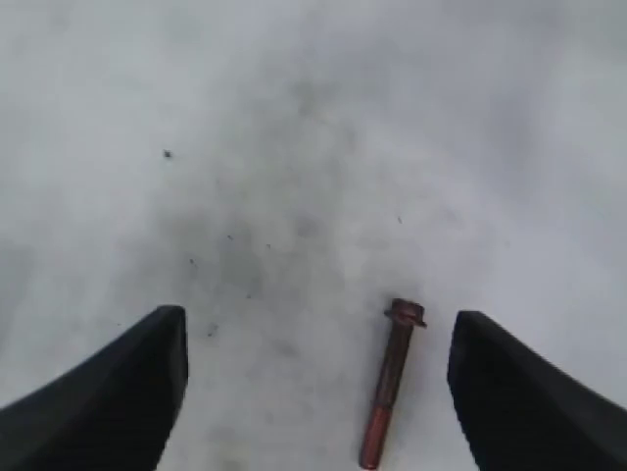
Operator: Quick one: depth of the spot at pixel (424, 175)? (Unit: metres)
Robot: ~0.257 m
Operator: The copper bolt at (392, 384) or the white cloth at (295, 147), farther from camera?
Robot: the white cloth
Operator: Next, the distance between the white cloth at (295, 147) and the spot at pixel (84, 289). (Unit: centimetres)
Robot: ~12.5 cm
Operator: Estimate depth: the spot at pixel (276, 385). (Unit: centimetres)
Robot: ~22.5 cm
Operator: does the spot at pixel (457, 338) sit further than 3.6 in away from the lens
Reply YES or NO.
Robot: YES
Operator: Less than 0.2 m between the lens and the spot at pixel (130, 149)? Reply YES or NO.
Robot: NO
